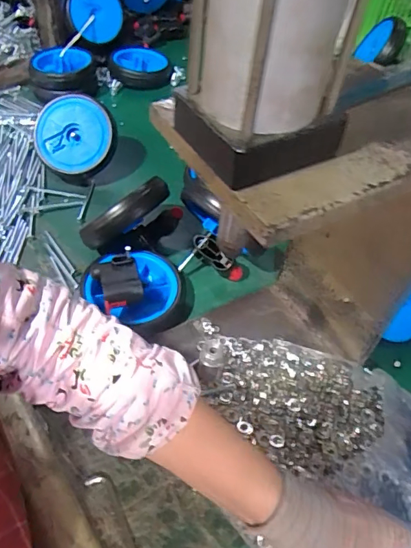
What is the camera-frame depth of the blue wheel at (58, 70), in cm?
92.8
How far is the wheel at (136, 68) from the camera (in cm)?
98.7
